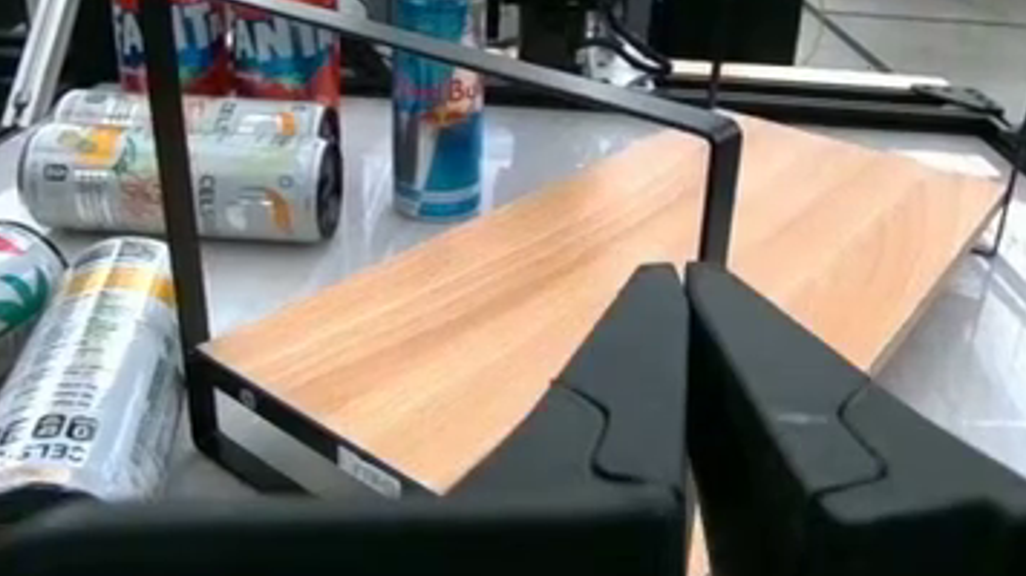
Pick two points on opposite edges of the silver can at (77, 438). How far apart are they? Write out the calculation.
True span ≈ 5.8 cm
Edges: (0, 398), (159, 481)
Apparent span = sqrt((159 - 0)^2 + (481 - 398)^2) = 179 px
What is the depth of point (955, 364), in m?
0.438
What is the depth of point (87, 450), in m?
0.269
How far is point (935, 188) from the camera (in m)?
0.506
